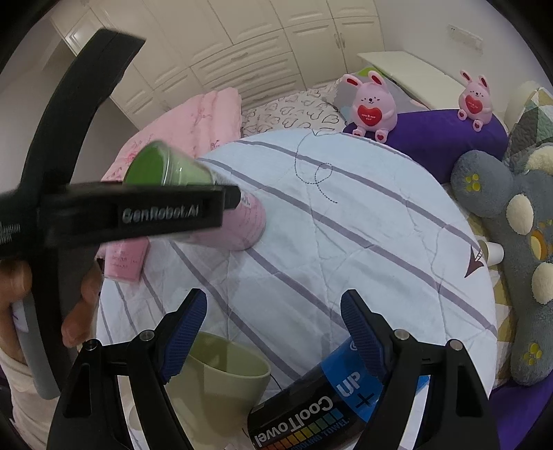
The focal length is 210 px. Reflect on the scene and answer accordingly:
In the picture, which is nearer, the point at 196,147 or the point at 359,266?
the point at 359,266

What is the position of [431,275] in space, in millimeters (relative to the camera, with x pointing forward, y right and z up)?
(140, 132, -32)

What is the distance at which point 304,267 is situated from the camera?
0.19 m

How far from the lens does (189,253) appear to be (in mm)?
244

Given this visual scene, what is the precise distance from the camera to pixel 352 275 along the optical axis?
168 millimetres

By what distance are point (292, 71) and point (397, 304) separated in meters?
1.81

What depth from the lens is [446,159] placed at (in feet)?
1.28

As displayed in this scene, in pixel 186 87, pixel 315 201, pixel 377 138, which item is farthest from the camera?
pixel 186 87

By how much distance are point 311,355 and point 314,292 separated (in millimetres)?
54

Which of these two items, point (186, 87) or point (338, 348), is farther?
point (186, 87)

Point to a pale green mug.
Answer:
[227,373]

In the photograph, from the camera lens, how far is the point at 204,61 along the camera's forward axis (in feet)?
3.87

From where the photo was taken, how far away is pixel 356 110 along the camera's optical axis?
0.39 meters

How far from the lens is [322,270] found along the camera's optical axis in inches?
7.09

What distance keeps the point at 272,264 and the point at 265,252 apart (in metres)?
0.02

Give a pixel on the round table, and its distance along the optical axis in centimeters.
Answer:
(345,242), 18.3 centimeters

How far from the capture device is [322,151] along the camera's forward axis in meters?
0.24

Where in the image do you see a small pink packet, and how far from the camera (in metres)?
(124, 256), 0.234 metres

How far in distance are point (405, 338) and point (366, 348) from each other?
0.059 feet

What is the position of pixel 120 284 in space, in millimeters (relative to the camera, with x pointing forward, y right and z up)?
(273, -246, -76)
